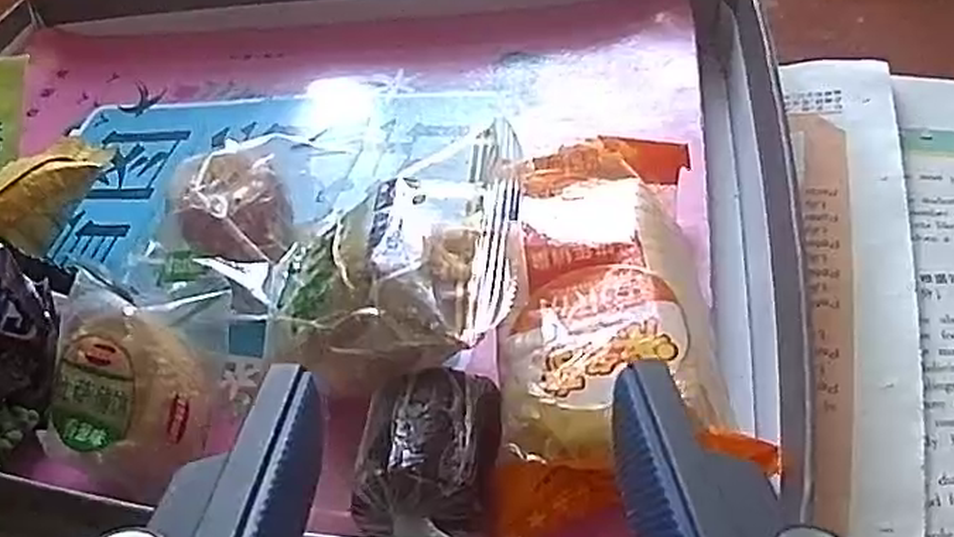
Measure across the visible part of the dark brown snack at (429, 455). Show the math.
Actual size ≈ 2.5 cm
Edge pixels: (359, 444), (493, 466)
Size in pixels = sqrt((493 - 359)^2 + (466 - 444)^2) = 136 px
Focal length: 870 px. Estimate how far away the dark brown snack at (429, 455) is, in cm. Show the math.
Depth = focal length * actual size / size in pixels = 870 * 2.5 / 136 = 16.0 cm
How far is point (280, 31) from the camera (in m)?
0.338
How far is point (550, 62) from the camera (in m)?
0.288
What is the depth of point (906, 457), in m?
0.166
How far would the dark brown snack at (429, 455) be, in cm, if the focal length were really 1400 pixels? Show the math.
Depth = focal length * actual size / size in pixels = 1400 * 2.5 / 136 = 25.7 cm
